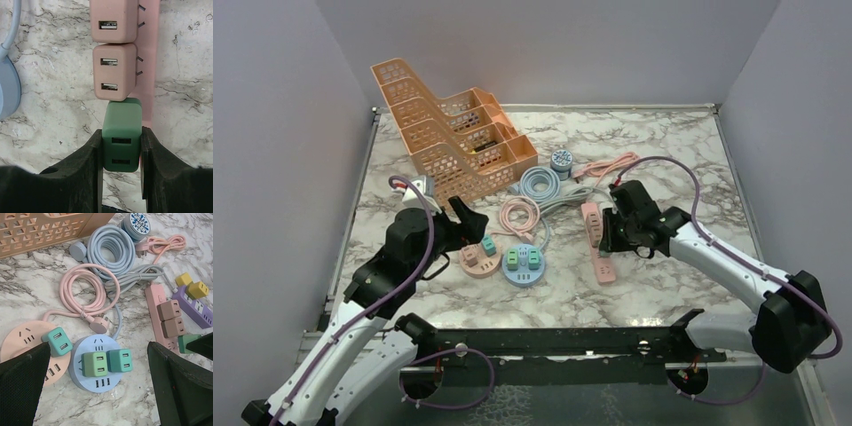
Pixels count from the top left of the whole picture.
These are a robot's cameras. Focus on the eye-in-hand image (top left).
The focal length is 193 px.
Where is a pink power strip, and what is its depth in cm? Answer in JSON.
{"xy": [148, 66], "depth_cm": 17.5}
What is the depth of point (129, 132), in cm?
12.0
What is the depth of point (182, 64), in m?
0.20
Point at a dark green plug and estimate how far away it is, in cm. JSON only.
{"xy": [122, 126], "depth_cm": 12.1}
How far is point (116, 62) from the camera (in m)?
0.14
